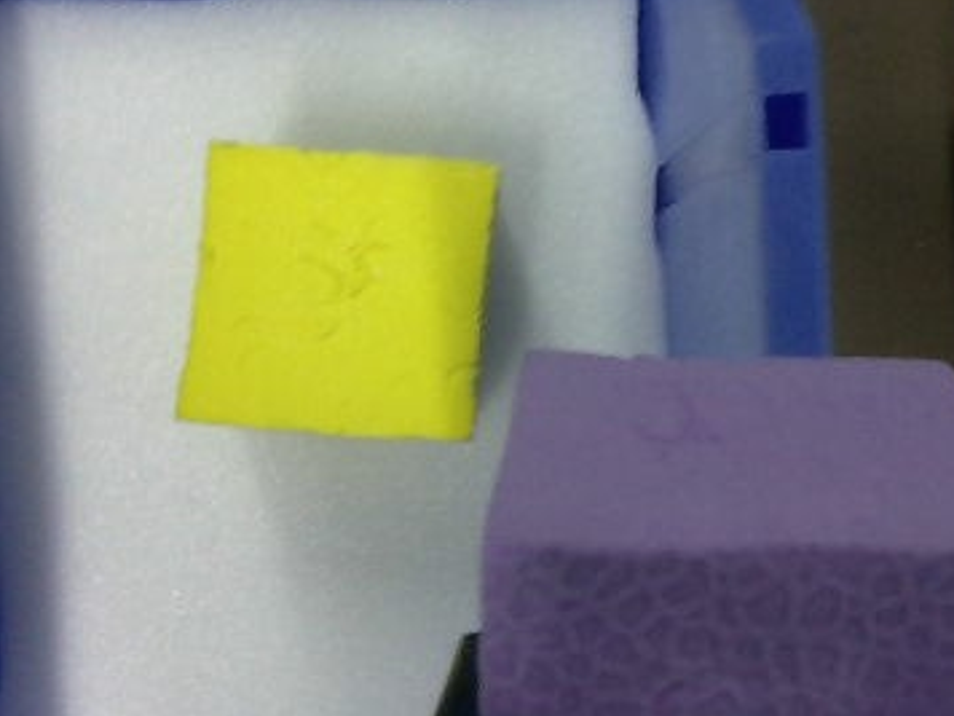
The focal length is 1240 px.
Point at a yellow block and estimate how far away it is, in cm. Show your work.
Location: (338, 299)
Edges: (200, 278), (483, 305)
Apparent size = sqrt((483 - 200)**2 + (305 - 278)**2) = 284 px
Physical size ~ 6.0 cm
Distance from the camera = focal length * physical size / apparent size = 1240 * 6.0 / 284 = 26.2 cm
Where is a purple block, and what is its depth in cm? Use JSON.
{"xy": [797, 628], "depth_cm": 12.6}
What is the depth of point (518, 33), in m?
0.338
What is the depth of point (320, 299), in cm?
26.6
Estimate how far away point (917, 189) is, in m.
0.370
